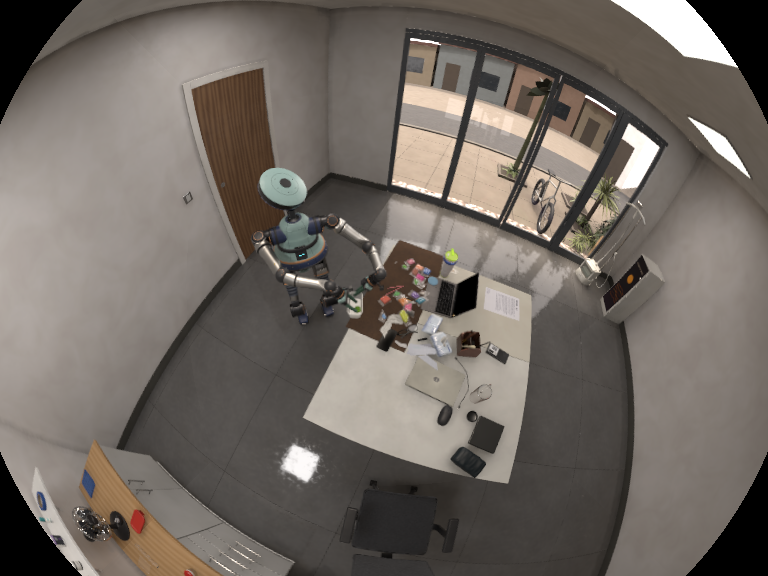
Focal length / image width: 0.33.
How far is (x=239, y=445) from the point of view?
1.55 meters

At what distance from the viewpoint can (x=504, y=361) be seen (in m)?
1.43

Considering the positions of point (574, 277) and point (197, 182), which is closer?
point (197, 182)

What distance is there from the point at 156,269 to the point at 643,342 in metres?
5.45

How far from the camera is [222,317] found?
7.335 ft

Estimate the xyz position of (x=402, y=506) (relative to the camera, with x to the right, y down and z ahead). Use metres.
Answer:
(0.111, 1.312, 1.108)

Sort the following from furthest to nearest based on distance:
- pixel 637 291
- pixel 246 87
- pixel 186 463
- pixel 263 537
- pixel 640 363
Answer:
pixel 637 291, pixel 640 363, pixel 246 87, pixel 186 463, pixel 263 537

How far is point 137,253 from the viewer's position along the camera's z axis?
4.209 feet

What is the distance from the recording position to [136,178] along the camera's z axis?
105.2 cm

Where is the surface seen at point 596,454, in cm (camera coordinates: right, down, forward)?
(227.1, 178.0, 156.9)

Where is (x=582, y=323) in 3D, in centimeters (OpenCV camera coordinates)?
(262.2, 46.9, 258.0)

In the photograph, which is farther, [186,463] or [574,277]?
[574,277]

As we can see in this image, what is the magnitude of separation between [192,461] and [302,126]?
386.8cm

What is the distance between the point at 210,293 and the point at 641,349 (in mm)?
5334

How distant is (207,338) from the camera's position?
207.4 cm

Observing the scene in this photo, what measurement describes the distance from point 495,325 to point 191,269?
2683mm

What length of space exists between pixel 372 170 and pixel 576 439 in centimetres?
440.5

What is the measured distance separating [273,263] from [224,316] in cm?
146.9

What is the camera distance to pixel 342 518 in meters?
1.32

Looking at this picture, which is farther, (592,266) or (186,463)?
(592,266)

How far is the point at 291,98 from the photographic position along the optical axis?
2215 millimetres

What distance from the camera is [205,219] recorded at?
75.18 inches

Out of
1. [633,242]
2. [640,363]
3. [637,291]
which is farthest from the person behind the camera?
[633,242]
